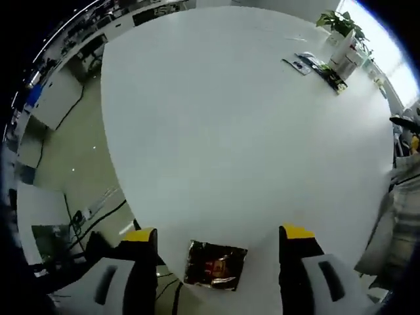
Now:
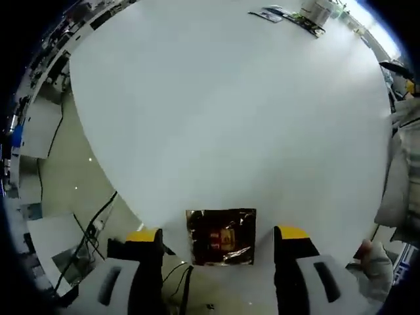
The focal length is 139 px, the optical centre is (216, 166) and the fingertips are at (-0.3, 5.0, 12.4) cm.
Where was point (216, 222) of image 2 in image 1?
[213, 253]
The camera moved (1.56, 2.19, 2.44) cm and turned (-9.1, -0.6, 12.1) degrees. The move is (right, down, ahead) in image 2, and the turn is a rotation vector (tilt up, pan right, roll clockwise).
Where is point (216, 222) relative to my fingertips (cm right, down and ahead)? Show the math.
In image 1: (213, 253)
Lens distortion: too large to triangulate
Depth by eye: about 12.2 cm
Right of the camera: about 0.1 cm
Down from the camera: about 5.2 cm
Offset = (right, down, depth) - fingertips = (0.1, 5.2, 12.2) - (-0.3, 5.0, 12.4) = (0.4, 0.2, -0.2) cm
Is that point where the fingertips would close? yes
